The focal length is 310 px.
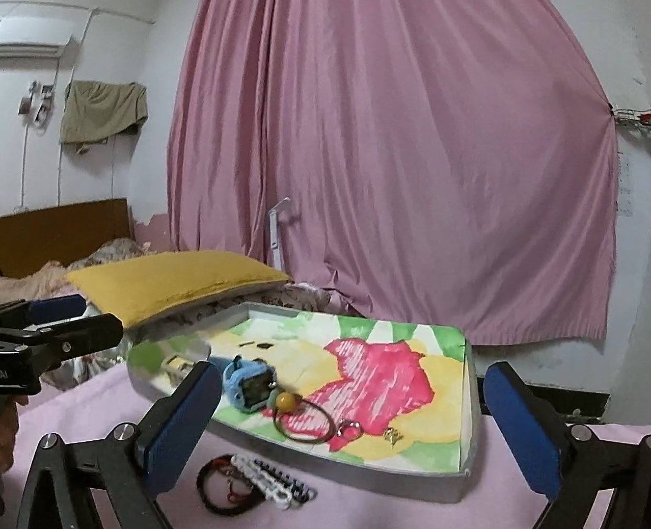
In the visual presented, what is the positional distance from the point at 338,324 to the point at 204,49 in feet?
6.523

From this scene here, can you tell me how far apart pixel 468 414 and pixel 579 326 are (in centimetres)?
116.7

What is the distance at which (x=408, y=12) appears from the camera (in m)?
0.989

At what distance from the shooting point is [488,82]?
3.096ft

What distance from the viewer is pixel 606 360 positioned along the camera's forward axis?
919 mm

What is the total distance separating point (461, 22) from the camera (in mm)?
927

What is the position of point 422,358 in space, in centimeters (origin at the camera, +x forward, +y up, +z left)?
(36.0, -11.5, -11.8)

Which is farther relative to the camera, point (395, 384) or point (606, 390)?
point (606, 390)

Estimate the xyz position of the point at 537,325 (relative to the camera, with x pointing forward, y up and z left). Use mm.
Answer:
(1034, -241, -850)

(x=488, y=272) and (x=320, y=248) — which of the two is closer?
(x=488, y=272)

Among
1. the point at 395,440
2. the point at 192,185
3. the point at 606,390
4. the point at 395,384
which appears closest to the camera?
the point at 395,440

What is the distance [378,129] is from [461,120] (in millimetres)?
349

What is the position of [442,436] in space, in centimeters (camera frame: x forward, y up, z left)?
(23.1, -15.1, -10.0)

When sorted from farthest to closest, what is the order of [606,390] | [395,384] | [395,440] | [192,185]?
[192,185] > [606,390] > [395,384] > [395,440]

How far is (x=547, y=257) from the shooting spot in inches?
39.10

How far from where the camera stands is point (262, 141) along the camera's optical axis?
1.462 m

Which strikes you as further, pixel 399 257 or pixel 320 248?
pixel 320 248

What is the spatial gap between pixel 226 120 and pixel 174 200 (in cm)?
65.5

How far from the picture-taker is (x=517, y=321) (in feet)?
3.553

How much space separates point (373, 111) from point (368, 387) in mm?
1188

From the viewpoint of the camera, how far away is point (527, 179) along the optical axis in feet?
3.121

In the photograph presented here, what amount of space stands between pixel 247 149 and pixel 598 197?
5.387 feet

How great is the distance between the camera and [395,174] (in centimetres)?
122.5
